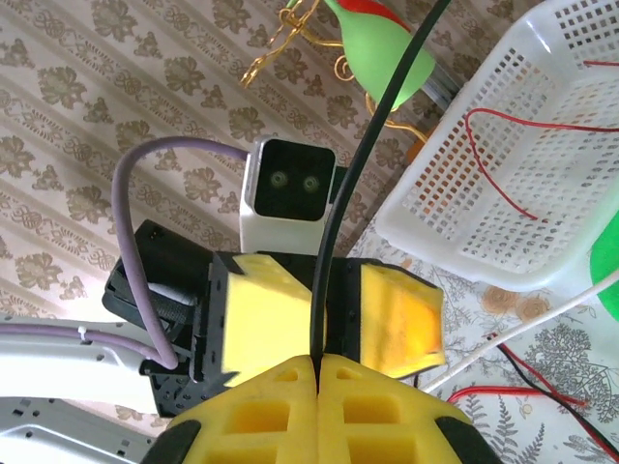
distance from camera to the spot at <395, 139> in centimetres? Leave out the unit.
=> 80.6
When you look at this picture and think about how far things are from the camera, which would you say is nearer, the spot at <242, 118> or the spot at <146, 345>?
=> spot at <146, 345>
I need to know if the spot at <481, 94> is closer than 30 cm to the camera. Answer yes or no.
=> no
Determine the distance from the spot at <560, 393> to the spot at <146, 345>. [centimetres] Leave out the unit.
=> 32.5
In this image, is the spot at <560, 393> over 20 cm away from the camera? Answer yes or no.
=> yes
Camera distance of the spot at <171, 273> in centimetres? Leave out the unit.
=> 24.0
